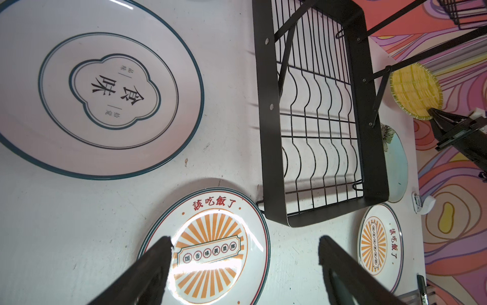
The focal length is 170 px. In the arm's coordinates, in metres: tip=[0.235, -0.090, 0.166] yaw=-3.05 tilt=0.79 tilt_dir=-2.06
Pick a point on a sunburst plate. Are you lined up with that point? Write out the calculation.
Sunburst plate: at (210, 251)
Spot straight below the gripper: (188, 210)
Gap right in the picture ≈ 0.034 m
Gap up in the picture ≈ -0.054 m
Picture right, in the arm's axes = (cos(yaw), sin(yaw)) = (cos(-3.05), sin(-3.05)) = (-0.996, -0.091)
Picture up, in the arm's axes = (-sin(yaw), cos(yaw)) = (0.091, -0.996)
Move = gap right × picture right + gap up × picture up = 0.034 × (-0.996, -0.091) + (-0.054) × (0.091, -0.996) = (-0.039, 0.051) m
Goal = tip + move = (0.235, -0.090) + (-0.039, 0.051) = (0.196, -0.039) m
Distance to move = √((-0.039)² + 0.051²) = 0.064 m
Lined up (within 0.02 m)? 0.064 ≥ 0.02, so no
